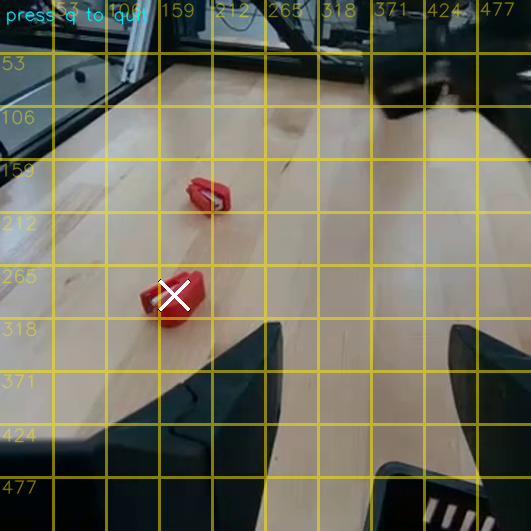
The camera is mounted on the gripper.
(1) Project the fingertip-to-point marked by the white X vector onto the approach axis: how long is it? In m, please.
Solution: Approx. 0.17 m
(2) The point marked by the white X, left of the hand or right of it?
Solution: Left
